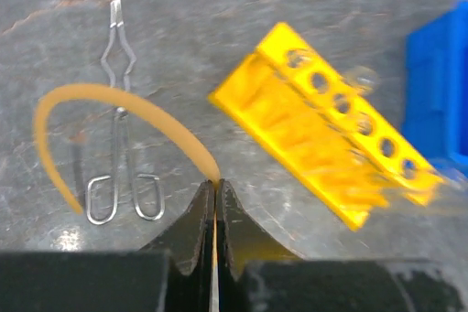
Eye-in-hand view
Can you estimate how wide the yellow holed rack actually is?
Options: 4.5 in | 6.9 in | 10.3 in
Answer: 4.5 in
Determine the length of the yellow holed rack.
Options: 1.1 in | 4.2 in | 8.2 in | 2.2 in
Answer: 8.2 in
